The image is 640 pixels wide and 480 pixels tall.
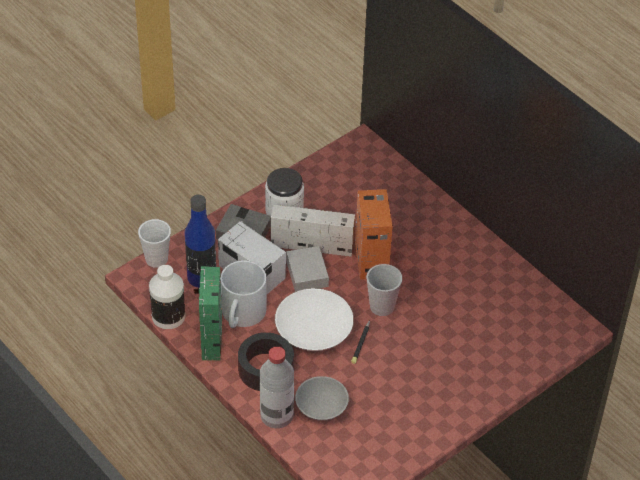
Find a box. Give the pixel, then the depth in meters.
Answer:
(312, 229), 3.447 meters

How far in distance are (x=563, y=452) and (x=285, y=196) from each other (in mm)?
876

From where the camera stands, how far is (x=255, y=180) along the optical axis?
4645 mm

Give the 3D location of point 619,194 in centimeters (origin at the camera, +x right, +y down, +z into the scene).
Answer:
(55.4, -8.4, 313.2)

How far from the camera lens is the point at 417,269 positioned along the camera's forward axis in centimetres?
347.4

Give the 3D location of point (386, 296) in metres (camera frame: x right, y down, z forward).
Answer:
(0.131, 0.111, 3.332)

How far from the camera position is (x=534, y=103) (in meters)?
3.20

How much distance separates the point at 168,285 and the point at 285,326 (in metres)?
0.25

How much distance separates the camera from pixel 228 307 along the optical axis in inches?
131.41

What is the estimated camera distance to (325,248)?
11.435ft

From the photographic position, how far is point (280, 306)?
3.36 metres

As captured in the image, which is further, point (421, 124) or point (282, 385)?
point (421, 124)

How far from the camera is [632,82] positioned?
4.93 metres

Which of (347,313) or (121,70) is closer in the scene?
(347,313)

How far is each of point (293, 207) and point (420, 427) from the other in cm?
54.4

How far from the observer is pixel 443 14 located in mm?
3298

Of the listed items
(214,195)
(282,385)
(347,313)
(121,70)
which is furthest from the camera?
(121,70)

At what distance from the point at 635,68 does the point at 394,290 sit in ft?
6.30
